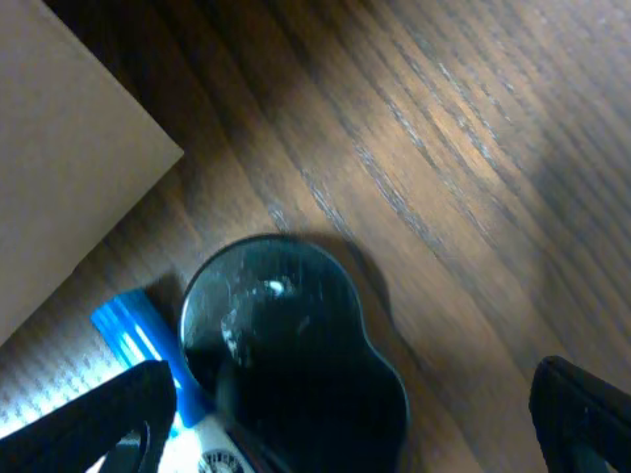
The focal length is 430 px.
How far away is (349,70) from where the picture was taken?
131 mm

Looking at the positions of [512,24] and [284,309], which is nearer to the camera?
[284,309]

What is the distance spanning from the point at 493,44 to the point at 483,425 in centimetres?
11.8

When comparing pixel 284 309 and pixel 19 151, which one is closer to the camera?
pixel 19 151

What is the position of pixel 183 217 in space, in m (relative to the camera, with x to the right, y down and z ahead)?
(-0.038, -0.006, 0.127)

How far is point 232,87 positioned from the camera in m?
0.130

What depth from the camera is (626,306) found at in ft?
0.405

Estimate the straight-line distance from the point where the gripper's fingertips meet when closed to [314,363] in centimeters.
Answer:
1.3

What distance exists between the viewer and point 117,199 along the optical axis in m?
0.116

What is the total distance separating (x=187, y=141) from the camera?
0.129 meters

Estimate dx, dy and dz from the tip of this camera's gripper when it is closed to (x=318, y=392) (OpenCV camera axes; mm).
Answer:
(-6, 4, 11)

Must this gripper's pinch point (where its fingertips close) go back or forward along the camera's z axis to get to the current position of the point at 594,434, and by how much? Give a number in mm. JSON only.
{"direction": "back", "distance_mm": 28}

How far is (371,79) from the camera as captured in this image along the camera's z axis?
5.14 inches

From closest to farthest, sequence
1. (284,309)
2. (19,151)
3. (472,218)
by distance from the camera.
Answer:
1. (19,151)
2. (284,309)
3. (472,218)

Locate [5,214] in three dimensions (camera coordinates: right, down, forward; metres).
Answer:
(-0.059, -0.004, 0.086)

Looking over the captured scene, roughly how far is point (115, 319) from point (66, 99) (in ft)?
0.189

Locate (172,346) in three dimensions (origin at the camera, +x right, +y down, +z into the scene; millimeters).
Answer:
(-36, 28, 113)

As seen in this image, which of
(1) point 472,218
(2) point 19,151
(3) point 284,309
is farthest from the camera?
(1) point 472,218

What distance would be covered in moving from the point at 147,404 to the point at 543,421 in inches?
3.20

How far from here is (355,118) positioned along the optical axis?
12.9 cm

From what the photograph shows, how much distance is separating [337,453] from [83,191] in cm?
8.7

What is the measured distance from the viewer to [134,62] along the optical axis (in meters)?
0.131

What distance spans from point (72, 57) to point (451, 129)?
10.0 cm

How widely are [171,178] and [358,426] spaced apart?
0.086 meters

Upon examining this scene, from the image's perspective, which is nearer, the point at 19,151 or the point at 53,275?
the point at 19,151

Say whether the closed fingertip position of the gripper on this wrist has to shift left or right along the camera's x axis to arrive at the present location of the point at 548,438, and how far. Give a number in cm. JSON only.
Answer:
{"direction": "right", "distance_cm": 4.0}

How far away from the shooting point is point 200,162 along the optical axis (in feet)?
0.420
